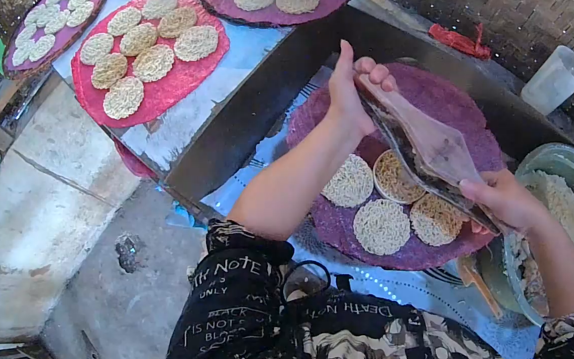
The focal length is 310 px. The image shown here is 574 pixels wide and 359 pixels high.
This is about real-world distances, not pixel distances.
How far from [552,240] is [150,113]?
0.582 m

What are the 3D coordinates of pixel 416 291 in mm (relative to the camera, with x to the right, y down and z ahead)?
(262, 244, 583)

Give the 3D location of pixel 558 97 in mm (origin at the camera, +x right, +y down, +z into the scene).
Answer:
(632, -169, 499)

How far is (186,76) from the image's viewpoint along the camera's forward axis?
482 mm

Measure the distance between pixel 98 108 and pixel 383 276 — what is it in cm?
63.0

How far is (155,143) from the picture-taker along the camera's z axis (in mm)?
447

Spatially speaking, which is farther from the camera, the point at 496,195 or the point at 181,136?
the point at 181,136

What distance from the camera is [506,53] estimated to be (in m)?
0.603

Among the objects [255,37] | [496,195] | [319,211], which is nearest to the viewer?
[496,195]

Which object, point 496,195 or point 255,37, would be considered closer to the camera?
point 496,195

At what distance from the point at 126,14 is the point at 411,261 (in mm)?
705

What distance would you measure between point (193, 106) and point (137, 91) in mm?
112

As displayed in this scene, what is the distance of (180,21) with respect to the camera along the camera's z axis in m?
0.516

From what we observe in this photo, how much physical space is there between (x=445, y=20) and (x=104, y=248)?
172.7 cm

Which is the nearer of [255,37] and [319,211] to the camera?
[319,211]

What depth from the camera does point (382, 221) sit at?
1.387 feet

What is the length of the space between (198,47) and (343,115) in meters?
0.298

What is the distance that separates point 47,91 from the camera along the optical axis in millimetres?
728

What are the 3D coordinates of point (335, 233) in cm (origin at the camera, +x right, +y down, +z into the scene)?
(6.6, 7.6, 42.5)

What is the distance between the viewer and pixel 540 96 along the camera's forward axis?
21.04 inches

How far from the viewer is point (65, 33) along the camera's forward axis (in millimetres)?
521

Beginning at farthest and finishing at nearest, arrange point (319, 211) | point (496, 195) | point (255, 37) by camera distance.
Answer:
point (255, 37) > point (319, 211) > point (496, 195)

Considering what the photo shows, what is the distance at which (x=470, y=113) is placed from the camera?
46.3 centimetres
